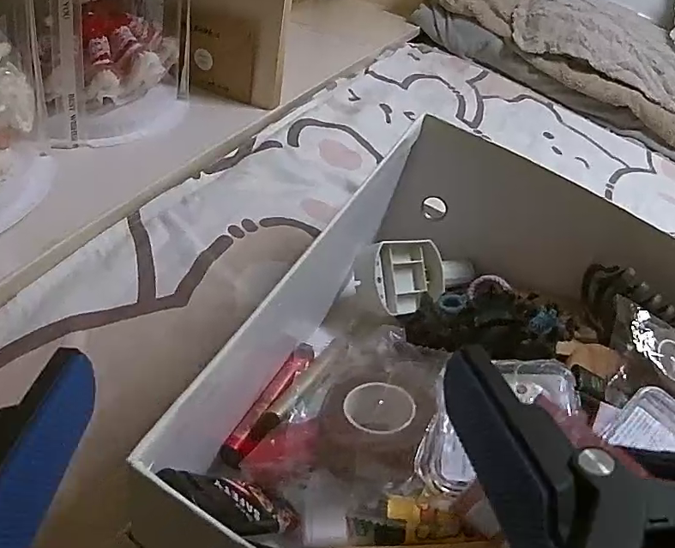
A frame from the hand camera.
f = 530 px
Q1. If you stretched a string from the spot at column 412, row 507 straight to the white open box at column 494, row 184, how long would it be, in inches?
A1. Approximately 9 inches.

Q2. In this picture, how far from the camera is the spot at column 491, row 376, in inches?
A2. It's roughly 4 inches from the lens.

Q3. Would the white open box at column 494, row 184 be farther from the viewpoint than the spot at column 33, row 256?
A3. yep

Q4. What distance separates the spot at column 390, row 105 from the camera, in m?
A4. 0.63 meters, roughly.

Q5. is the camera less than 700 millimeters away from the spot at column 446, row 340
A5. yep

